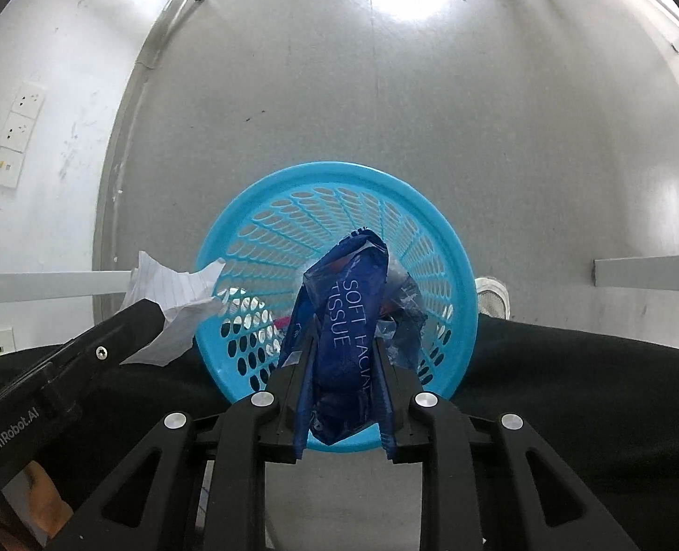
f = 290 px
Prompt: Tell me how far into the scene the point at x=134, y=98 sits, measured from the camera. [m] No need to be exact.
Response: About 0.60 m.

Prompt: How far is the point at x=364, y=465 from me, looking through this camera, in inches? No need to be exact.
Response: About 19 in.

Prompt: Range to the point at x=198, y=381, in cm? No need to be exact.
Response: About 28 cm.

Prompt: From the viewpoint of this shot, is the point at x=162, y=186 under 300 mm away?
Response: No.

